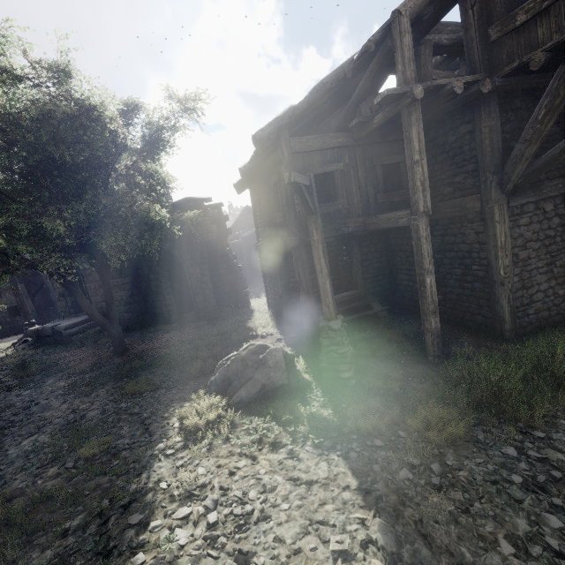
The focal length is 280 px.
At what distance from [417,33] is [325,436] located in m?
11.2

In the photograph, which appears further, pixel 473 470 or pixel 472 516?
pixel 473 470

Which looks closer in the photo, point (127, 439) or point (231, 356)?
point (127, 439)

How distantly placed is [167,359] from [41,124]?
25.1ft

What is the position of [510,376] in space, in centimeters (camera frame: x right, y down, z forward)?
(453, 186, 560)

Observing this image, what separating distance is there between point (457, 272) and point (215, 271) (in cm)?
1426

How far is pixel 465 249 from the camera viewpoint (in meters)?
8.46

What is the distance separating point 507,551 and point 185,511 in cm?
403

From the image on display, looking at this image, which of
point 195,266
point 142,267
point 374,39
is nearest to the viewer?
point 374,39

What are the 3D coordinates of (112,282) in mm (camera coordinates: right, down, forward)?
(-9860, 26, 16391)

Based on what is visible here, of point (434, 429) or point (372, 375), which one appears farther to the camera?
point (372, 375)

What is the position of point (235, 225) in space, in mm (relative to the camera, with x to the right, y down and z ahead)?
(-5674, -6841, 33938)

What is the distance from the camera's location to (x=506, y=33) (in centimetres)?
641

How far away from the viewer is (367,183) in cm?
923

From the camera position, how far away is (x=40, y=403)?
824 cm

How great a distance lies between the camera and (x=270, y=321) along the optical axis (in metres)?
12.8

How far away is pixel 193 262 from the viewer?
15586mm

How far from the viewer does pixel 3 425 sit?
7.27 meters

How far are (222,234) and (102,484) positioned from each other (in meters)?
15.0

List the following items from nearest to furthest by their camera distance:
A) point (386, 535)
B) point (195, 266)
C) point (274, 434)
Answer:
point (386, 535)
point (274, 434)
point (195, 266)

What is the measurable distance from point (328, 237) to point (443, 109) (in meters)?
4.65

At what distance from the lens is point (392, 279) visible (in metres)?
12.2

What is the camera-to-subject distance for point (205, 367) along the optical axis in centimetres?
892
